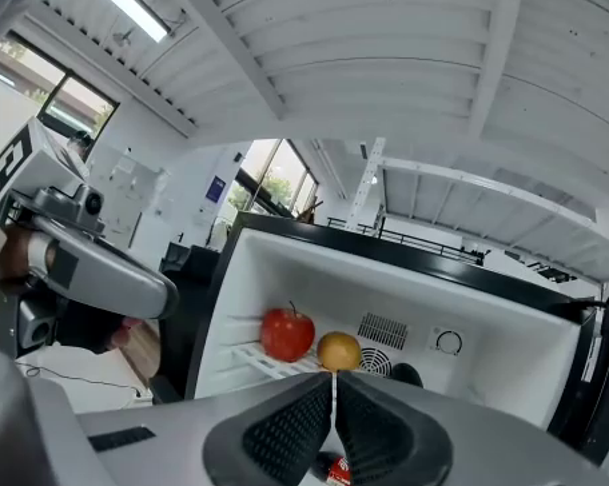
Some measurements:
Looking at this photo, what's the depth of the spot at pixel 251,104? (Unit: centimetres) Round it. That's 216 centimetres.
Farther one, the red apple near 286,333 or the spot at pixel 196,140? The spot at pixel 196,140 is the more distant one.
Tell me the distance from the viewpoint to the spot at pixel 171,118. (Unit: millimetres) About 2600 millimetres.
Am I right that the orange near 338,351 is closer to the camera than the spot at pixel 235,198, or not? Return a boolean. True
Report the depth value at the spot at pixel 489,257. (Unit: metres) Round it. 4.05 metres, roughly.
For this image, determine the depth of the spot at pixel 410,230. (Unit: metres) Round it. Roughly 4.93 metres.
